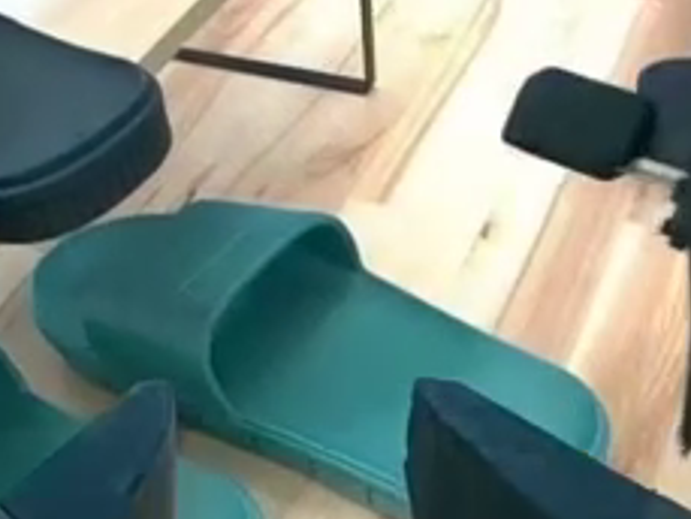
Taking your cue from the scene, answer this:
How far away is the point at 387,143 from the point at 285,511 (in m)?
0.233

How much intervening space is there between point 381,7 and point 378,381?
0.331 metres

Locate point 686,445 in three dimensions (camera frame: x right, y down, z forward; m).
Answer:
(0.104, 0.058, 0.321)

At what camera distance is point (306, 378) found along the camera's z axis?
399 millimetres

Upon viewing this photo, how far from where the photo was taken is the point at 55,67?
306mm

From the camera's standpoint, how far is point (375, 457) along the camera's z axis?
1.223 ft

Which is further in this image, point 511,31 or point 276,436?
point 511,31

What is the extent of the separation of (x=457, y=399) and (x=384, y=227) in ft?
1.314

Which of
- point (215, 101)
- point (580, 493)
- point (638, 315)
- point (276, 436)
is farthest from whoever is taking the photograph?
point (215, 101)

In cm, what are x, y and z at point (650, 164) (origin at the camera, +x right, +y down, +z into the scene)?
(9.3, -3.0, 31.8)

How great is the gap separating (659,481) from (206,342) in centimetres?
18.0

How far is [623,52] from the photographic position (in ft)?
1.927

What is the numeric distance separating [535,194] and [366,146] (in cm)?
9.6

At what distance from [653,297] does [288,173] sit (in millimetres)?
196

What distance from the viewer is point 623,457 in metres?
0.399

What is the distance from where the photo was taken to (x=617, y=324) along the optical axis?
0.446 meters

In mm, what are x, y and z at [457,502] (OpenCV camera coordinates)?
(10, 22, 91)

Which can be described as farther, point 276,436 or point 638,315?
point 638,315

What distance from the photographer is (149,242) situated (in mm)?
419

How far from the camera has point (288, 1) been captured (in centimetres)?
66.4

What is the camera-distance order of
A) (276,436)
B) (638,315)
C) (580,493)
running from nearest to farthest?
(580,493)
(276,436)
(638,315)

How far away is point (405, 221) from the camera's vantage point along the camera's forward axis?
501 mm

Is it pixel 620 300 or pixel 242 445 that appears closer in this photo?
pixel 242 445
